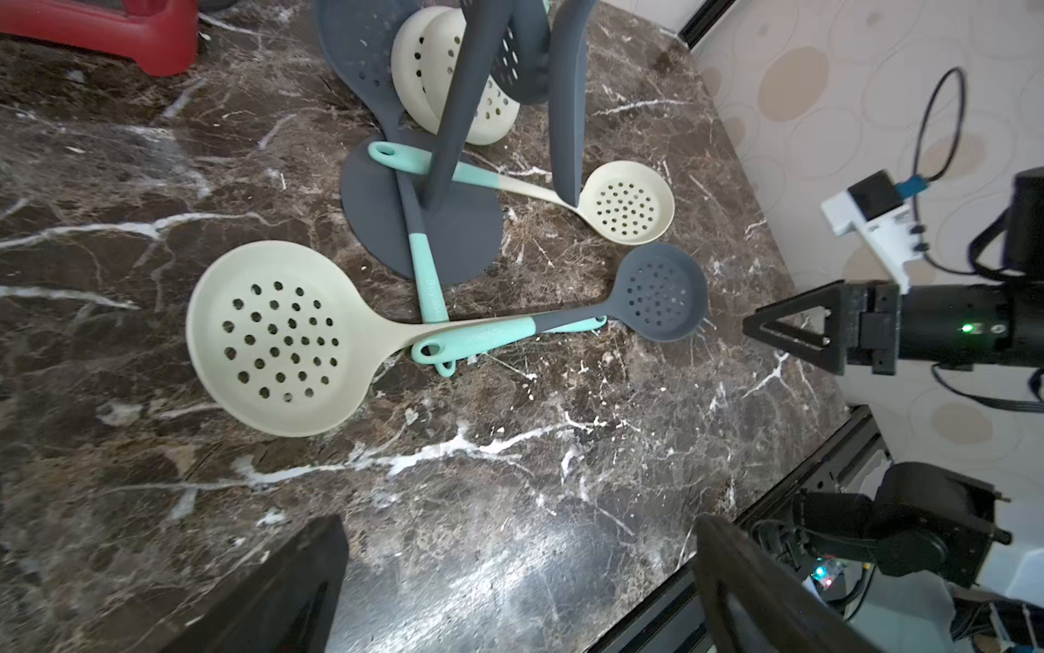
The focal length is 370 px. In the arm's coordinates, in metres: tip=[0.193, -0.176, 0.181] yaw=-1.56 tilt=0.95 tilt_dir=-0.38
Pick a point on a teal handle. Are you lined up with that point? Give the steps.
Teal handle: pixel (411, 159)
Where the gripper would land if lowered vertically: (391, 501)
Gap right in the image: about -0.020 m (as if seen from straight overhead; perspective puts the point's pixel right of the landing spot)
Gap up in the image: about 0.234 m
Image right, in the arm's axes = (cos(yaw), sin(yaw)) = (cos(-1.56), sin(-1.56)) = (0.011, -1.000)
Image up, in the arm's axes = (-sin(yaw), cos(yaw)) = (1.000, 0.011)
Move = gap right * image right + gap up * image up = -0.020 * (0.011, -1.000) + 0.234 * (1.000, 0.011) = (0.234, 0.023) m
Target = tip + move = (0.193, -0.176) + (0.234, 0.023) = (0.427, -0.153) m
Length of the move = sqrt(0.234^2 + 0.023^2) = 0.235 m
Lined up (within 0.02 m)? 0.235 >= 0.02, so no
